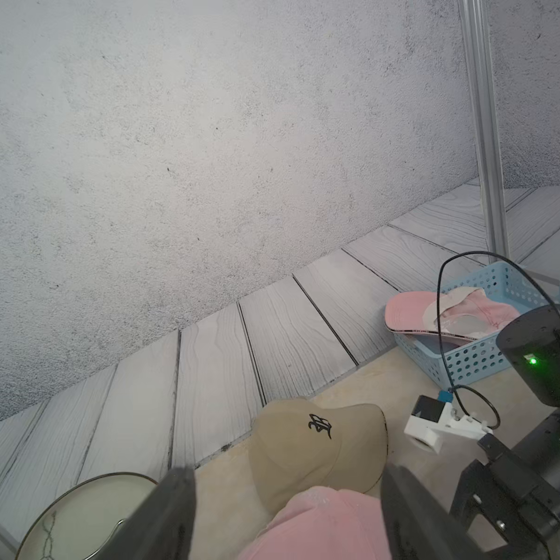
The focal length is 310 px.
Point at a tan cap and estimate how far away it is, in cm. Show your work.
Pixel: (312, 446)
Edges: (250, 462), (386, 430)
Size in the image = sqrt((386 - 250)^2 + (462 - 430)^2) = 140 px
Real size: about 21.3 cm
Distance from the camera = focal length * real size / size in the image = 310 * 21.3 / 140 = 47.2 cm
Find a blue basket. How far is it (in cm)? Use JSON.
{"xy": [477, 360], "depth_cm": 51.5}
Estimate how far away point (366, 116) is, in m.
0.610
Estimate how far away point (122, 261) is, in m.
0.537
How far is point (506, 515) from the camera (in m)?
0.233
